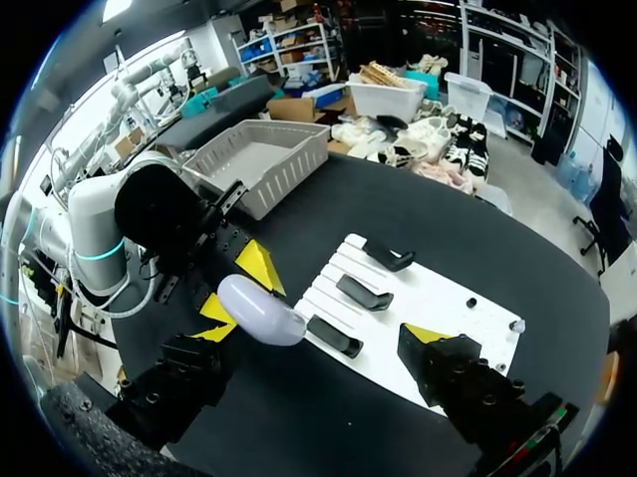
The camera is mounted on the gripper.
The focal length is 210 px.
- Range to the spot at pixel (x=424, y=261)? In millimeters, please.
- 268mm.
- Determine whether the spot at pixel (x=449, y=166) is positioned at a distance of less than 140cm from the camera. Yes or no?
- Yes
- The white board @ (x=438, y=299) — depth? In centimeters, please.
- The depth is 22.6cm.
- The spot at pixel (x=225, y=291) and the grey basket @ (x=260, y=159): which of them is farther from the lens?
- The grey basket @ (x=260, y=159).
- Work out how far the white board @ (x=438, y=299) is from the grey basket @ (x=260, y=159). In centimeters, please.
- The distance is about 51.3cm.
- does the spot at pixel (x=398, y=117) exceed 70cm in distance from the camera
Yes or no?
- Yes
